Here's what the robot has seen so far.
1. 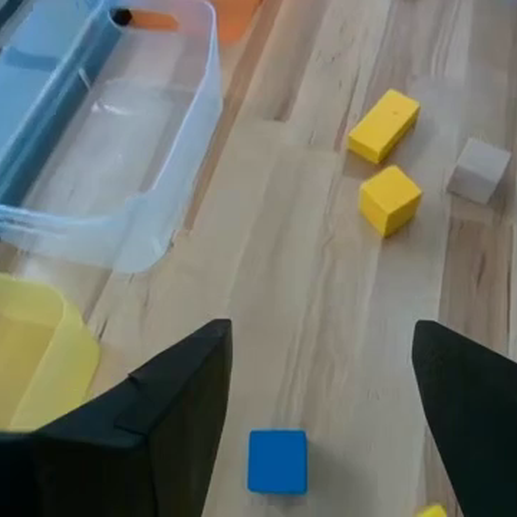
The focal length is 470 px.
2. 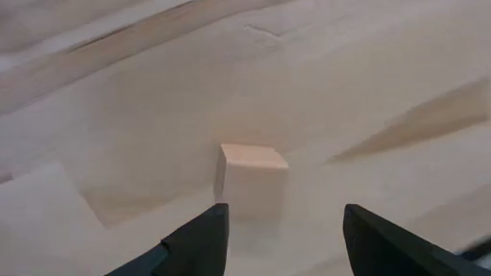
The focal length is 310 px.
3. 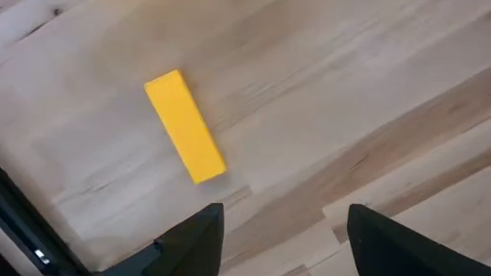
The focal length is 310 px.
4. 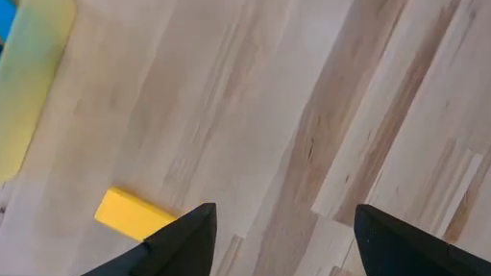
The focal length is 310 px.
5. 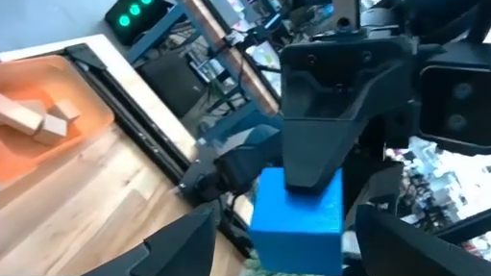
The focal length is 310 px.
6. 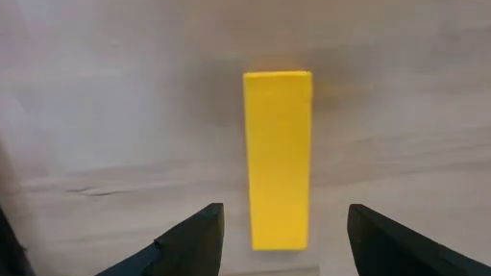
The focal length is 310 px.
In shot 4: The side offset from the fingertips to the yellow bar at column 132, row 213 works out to 5 inches left.
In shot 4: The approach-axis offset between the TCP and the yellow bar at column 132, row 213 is 5 inches.
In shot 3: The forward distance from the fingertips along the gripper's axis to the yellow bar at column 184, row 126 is 6 inches.
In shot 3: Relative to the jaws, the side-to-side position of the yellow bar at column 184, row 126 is 3 inches left.
